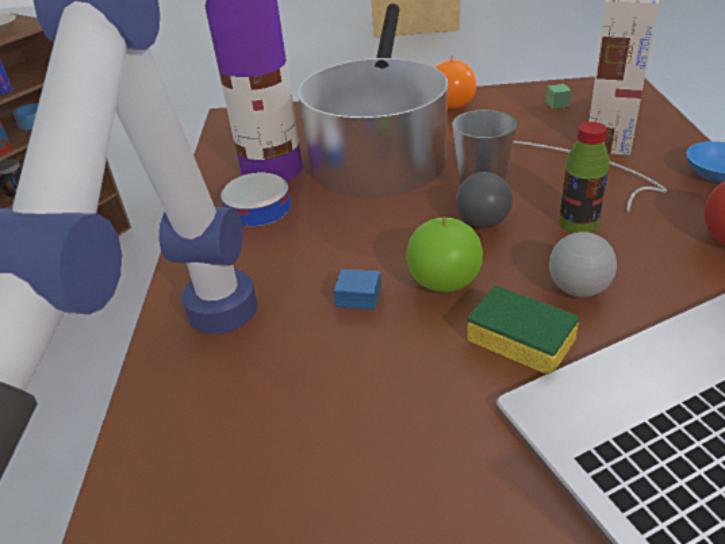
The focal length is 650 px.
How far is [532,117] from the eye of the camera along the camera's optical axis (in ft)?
3.317

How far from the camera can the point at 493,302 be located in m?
0.628

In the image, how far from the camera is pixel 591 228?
29.68 inches

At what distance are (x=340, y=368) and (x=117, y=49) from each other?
334 mm

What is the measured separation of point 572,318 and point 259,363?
30.2 cm

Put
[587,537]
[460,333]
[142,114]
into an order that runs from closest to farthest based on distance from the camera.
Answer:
[587,537] → [142,114] → [460,333]

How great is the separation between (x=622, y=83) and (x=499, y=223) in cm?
26.2

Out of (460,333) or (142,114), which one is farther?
(460,333)

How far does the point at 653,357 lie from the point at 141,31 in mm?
500

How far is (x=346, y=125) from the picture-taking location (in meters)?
0.797

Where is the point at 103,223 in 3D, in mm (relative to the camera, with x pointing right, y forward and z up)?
(-146, 372, 27)

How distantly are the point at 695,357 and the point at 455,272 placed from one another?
0.233m

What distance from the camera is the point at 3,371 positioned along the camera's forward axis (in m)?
0.333

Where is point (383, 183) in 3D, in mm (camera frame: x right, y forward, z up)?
(27, 843, 115)

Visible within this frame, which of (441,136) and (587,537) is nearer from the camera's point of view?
(587,537)

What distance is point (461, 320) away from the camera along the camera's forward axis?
65.8cm

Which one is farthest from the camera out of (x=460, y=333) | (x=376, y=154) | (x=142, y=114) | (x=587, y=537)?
(x=376, y=154)

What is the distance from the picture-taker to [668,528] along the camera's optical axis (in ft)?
1.488

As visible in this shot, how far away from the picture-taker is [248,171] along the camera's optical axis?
0.901 meters

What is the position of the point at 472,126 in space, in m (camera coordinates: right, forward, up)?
(0.141, 0.825, 0.186)

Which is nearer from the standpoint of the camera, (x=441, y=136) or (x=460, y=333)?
(x=460, y=333)

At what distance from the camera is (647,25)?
0.785 meters

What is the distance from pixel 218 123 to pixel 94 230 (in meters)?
0.750
